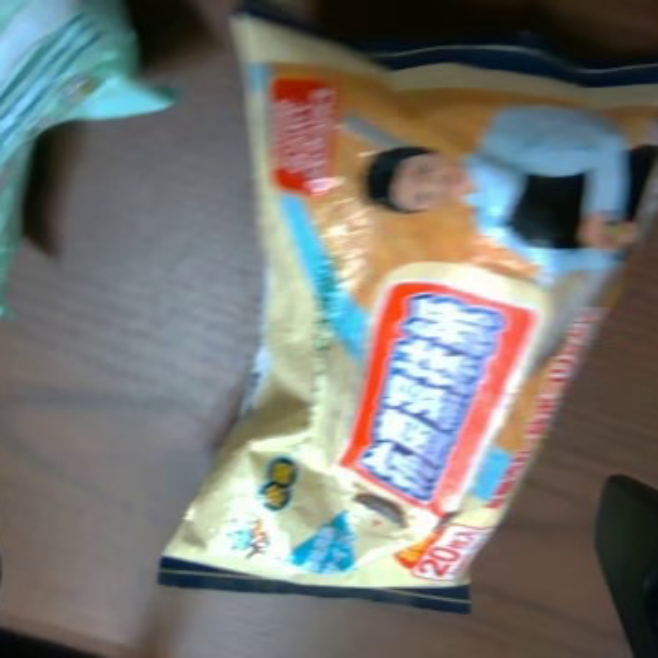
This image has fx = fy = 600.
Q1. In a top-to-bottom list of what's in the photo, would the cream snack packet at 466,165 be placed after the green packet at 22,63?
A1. yes

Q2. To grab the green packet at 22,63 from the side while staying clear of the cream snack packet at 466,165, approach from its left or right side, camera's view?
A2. left

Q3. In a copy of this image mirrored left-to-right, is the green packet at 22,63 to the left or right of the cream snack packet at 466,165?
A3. right

